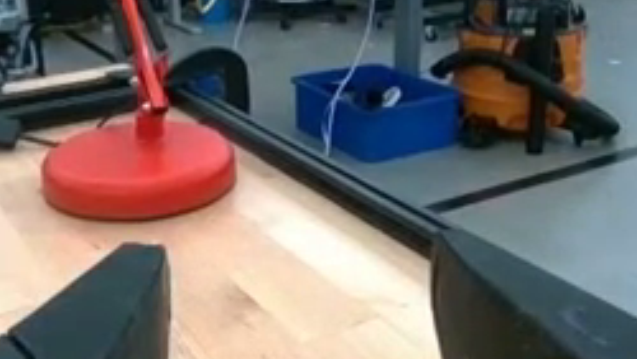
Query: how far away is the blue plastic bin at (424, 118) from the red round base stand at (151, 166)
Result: 227.6 cm
